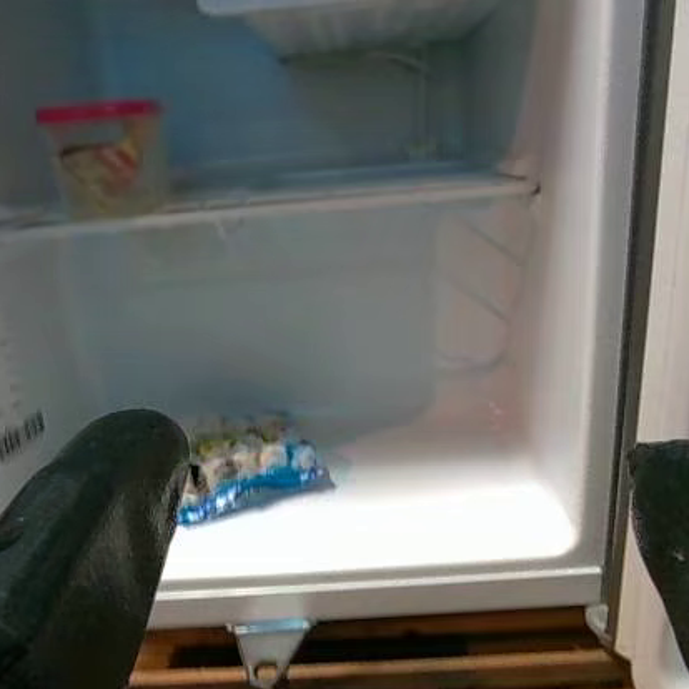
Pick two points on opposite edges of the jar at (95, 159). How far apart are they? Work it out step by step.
Physical span ≈ 6.7 cm
Edges: (53, 163), (163, 155)
Apparent span = √((163 − 53)² + (163 − 155)²) = 110 px
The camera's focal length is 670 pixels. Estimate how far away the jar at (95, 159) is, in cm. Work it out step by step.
Depth = focal length × physical span / apparent span = 670 × 6.7 / 110 = 40.8 cm
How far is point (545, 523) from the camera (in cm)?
40.7
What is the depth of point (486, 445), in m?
0.51
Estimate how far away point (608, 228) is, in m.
0.31
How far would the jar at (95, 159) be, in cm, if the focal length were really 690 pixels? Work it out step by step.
Depth = focal length × physical span / apparent span = 690 × 6.7 / 110 = 42.0 cm
